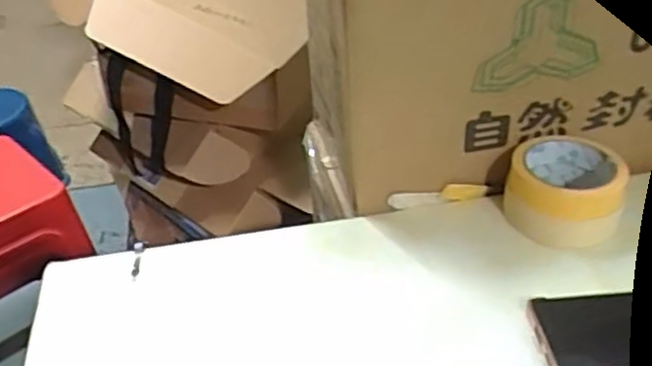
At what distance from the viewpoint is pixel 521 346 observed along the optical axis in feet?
1.664

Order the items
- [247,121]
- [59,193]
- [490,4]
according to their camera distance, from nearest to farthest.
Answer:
[490,4]
[247,121]
[59,193]

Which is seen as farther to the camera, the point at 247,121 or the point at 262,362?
the point at 247,121

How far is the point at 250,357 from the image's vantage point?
61.9 cm

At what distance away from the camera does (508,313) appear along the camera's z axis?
532 mm

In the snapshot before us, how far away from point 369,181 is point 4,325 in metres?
1.111

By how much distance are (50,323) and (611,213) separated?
502 millimetres

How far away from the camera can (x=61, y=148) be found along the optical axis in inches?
90.11

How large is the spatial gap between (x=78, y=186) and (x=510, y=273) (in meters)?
1.686

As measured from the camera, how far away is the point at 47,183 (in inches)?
46.73

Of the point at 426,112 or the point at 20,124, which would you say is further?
the point at 20,124

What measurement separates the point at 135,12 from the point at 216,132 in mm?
182

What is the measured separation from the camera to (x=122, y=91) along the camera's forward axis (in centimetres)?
93.6

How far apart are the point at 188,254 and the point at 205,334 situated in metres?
0.074

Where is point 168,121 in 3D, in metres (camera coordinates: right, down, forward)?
(-0.213, -0.084, 0.927)

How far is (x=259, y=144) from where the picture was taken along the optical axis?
90.2 centimetres

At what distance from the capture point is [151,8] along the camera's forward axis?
0.855 metres

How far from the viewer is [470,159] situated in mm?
625

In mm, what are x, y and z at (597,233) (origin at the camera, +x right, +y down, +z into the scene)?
(228, 42, 574)

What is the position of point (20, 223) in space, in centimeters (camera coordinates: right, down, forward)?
(-51.6, 6.8, 115.7)

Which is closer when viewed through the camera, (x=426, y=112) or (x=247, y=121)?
(x=426, y=112)

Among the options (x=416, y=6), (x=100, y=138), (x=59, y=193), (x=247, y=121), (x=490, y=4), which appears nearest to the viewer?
(x=416, y=6)

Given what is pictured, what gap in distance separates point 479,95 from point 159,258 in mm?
317
